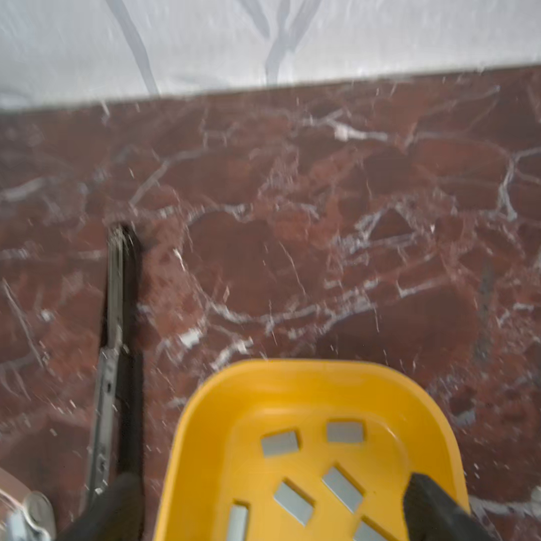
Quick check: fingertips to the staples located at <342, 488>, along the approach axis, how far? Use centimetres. approx. 9.0 centimetres
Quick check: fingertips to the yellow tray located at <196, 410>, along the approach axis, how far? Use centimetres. approx. 10.4 centimetres
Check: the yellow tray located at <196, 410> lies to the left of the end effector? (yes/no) yes
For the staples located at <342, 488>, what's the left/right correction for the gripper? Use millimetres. right: 53 millimetres
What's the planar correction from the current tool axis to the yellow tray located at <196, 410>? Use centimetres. left: 4.4 centimetres, then down: 7.2 centimetres
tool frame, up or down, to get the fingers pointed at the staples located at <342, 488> down
